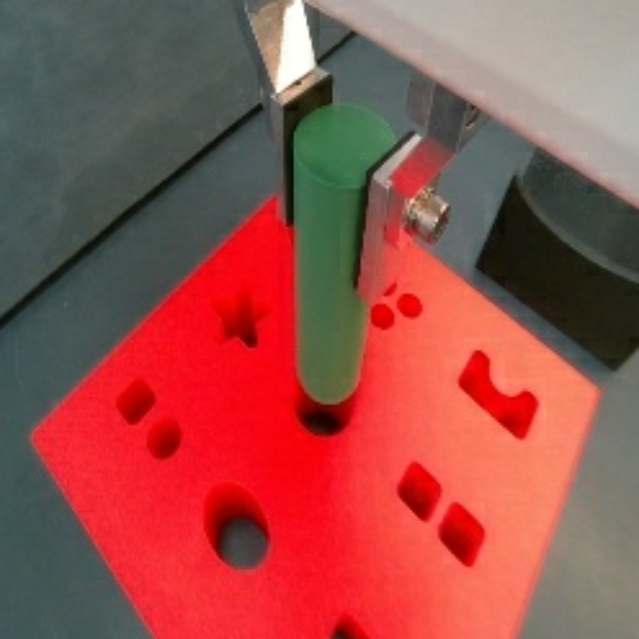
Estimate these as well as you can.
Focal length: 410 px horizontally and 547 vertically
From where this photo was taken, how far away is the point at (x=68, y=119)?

Its depth is about 30.9 cm.

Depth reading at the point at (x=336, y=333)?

The point at (x=336, y=333) sits about 16.1 cm away.

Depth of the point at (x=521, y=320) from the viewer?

It's 31.9 cm away.

